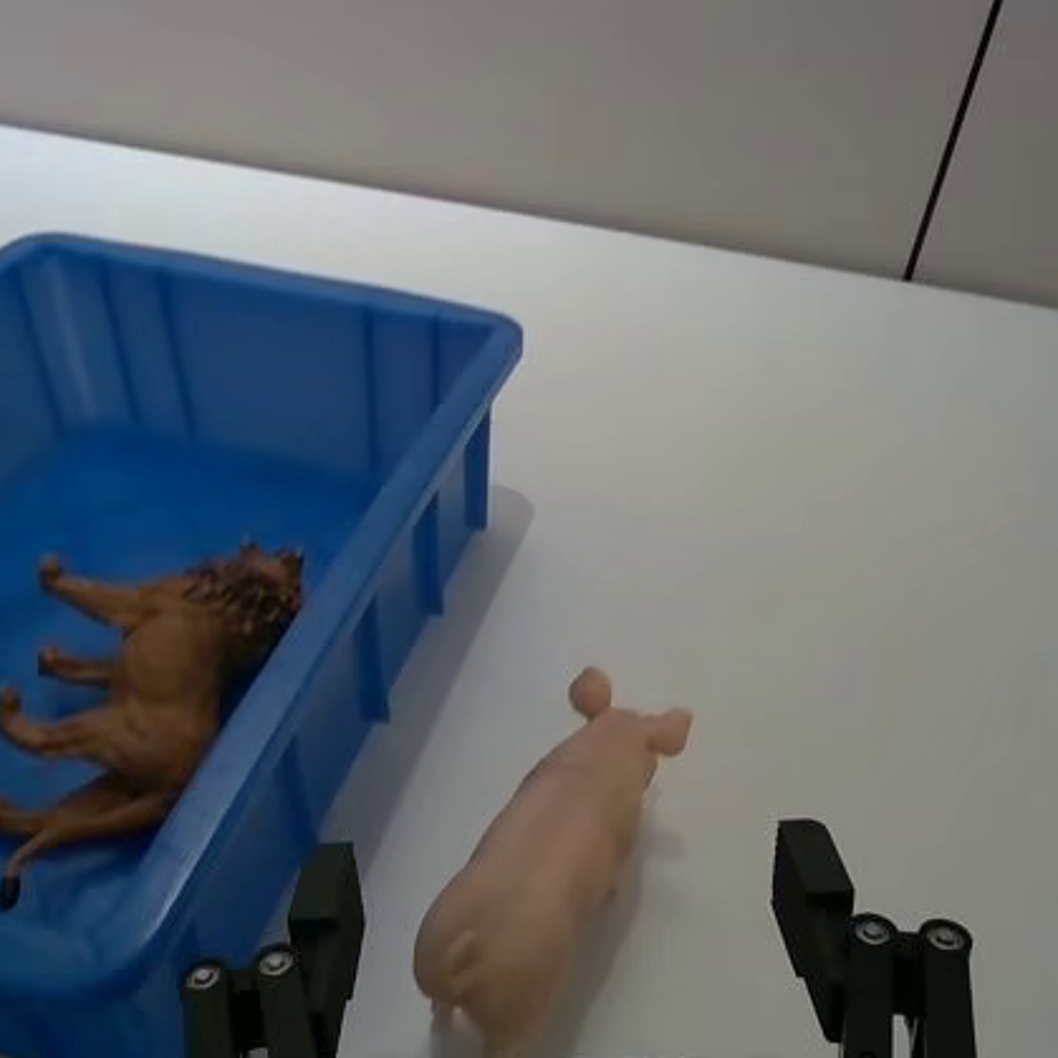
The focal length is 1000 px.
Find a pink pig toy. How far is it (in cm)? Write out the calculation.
Location: (546, 847)
Endpoints: (483, 836), (609, 901)
Apparent size = √((609 - 483)² + (901 - 836)²) = 142 px
Actual size ≈ 3.0 cm
Depth = focal length · actual size / apparent size = 1000 · 3.0 / 142 = 21.1 cm
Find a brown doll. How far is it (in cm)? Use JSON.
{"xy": [137, 698], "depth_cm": 25.0}
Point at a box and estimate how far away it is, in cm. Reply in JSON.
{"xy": [256, 284], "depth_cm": 32.8}
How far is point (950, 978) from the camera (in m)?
0.143
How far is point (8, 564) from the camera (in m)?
0.317
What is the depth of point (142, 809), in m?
0.241
